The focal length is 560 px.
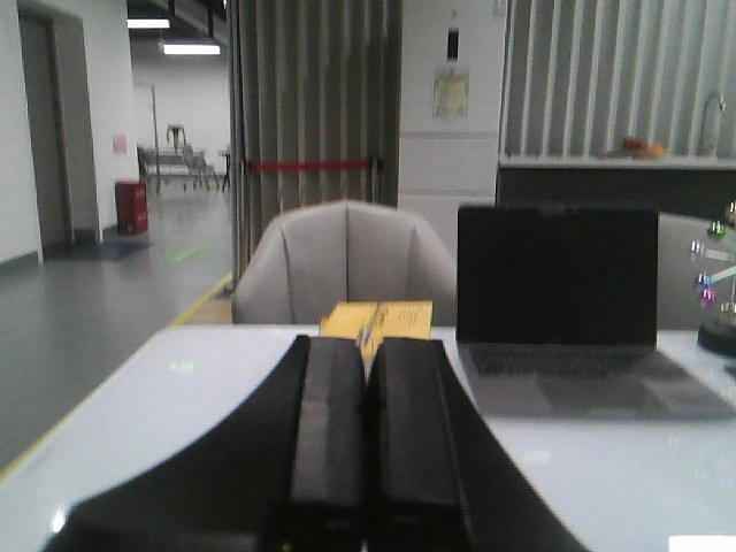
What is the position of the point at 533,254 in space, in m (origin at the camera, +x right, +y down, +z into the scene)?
(0.242, 0.006, 0.835)

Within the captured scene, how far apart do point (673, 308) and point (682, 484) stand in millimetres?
614

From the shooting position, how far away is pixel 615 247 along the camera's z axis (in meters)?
0.834

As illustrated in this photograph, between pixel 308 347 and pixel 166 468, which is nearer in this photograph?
pixel 166 468

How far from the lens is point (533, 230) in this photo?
833 mm

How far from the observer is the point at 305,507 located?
7.1 centimetres

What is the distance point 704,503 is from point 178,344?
2.230 feet

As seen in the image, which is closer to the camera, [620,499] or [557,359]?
[620,499]

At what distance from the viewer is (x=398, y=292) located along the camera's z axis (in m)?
1.191

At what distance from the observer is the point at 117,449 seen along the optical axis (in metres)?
0.566

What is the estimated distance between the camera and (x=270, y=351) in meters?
0.824

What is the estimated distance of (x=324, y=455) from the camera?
0.080 meters

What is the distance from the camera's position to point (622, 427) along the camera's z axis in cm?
62.2

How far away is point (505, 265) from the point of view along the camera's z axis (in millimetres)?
836

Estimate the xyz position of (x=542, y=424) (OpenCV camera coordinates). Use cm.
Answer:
(19.2, 19.3, 62.8)

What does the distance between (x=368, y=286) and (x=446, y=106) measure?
2145 mm

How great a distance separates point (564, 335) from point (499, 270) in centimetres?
13.5

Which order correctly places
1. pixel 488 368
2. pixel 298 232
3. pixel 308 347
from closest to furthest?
pixel 308 347 → pixel 488 368 → pixel 298 232

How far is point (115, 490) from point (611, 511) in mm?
515

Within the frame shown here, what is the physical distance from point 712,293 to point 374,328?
520mm

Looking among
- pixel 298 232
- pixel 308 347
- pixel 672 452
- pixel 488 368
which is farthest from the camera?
pixel 298 232

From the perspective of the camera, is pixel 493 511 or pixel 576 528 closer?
pixel 493 511

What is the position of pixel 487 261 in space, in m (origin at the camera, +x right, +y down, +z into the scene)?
(0.175, 0.017, 0.836)
